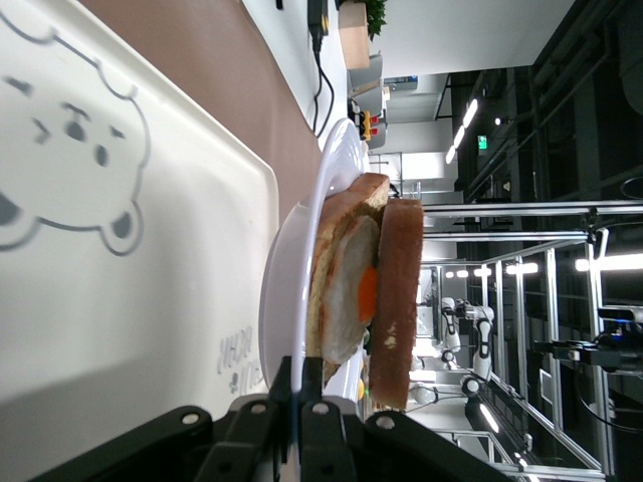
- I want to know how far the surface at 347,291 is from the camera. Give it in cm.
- 19.8cm
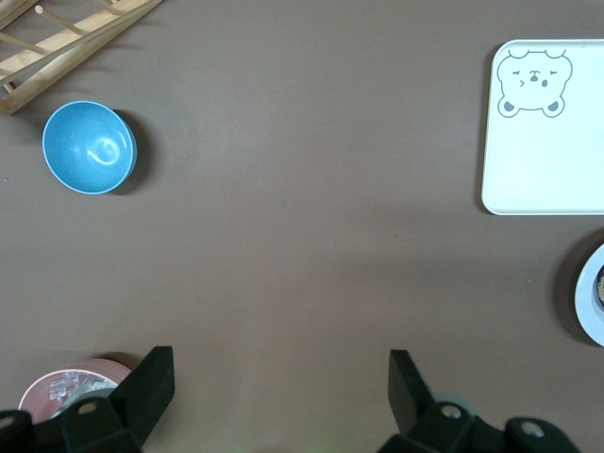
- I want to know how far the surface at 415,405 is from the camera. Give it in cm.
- 11.4cm
